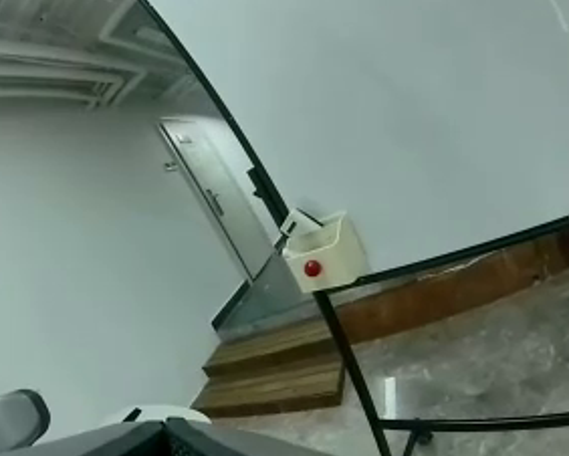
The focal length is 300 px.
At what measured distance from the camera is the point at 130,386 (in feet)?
4.541

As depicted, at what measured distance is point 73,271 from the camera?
4.558ft

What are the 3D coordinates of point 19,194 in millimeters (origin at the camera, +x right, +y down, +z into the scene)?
(-1439, -238, 1269)

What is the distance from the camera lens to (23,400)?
8.2 centimetres

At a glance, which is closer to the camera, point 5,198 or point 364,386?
point 364,386

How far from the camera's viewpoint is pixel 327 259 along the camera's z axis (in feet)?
1.886

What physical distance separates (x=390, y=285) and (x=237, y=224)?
1.933 meters

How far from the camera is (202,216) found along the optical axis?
2.830 metres

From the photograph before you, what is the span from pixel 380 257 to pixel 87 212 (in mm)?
1754

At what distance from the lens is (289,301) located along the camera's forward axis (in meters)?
2.255

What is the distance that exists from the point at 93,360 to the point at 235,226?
2164 mm

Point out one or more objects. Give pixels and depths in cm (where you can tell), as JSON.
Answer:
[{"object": "white box", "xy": [319, 249], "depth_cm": 57.4}, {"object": "whiteboard", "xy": [485, 15]}]

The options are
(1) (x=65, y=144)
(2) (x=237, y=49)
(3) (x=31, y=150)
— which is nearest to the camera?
(2) (x=237, y=49)

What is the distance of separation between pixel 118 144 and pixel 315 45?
223.9 cm

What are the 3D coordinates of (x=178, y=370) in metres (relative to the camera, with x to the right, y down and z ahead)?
(-0.636, 0.926, 1.756)

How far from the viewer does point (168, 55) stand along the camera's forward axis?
2490mm

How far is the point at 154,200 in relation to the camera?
2.310 meters

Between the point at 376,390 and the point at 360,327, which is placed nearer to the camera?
the point at 376,390
